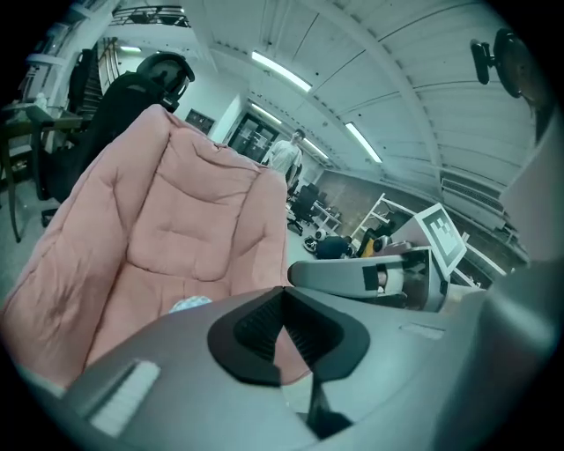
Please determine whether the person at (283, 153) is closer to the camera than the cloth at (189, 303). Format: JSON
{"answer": false}
